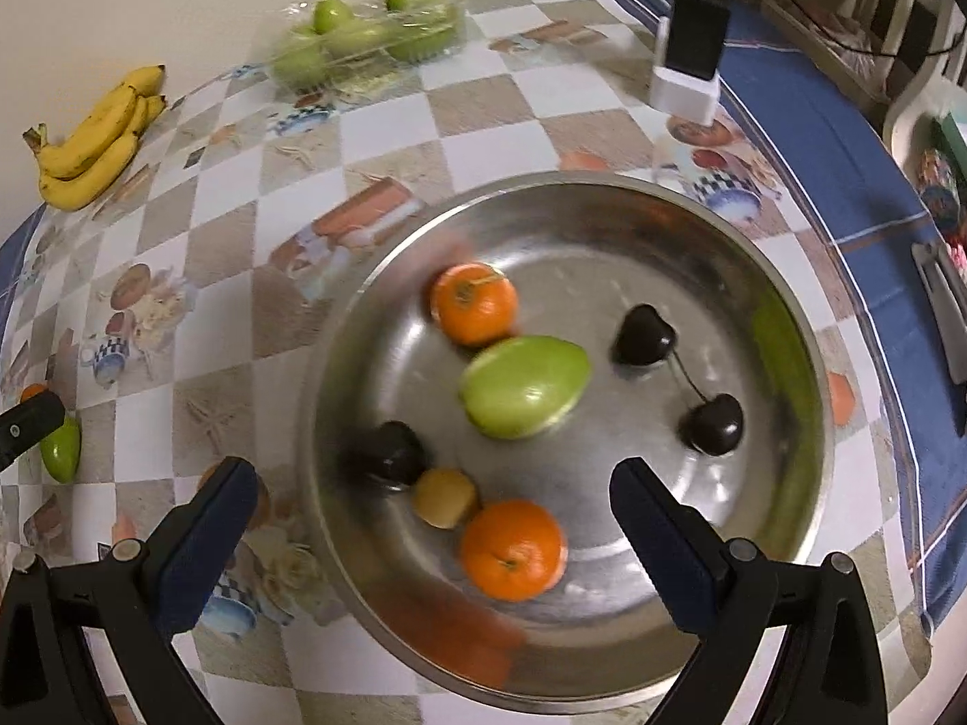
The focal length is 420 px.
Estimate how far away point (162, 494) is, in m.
0.206
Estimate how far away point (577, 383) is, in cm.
15.7
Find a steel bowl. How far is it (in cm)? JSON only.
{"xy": [767, 288], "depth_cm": 14.6}
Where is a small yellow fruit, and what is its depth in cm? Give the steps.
Pixel: (443, 497)
Endpoints: (423, 521), (464, 473)
Size in the image = √((464 − 423)² + (521 − 473)²) = 63 px
Real size ≈ 2.6 cm
Depth = focal length × real size ÷ size in the image = 420 × 2.6 ÷ 63 = 17.3 cm
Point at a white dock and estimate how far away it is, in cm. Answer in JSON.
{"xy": [684, 96], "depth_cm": 20.7}
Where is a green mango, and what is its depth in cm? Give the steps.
Pixel: (525, 386)
Endpoints: (466, 414), (586, 354)
Size in the image = √((586 − 466)² + (414 − 354)²) = 134 px
Real size ≈ 5.4 cm
Depth = focal length × real size ÷ size in the image = 420 × 5.4 ÷ 134 = 16.9 cm
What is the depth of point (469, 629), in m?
0.145
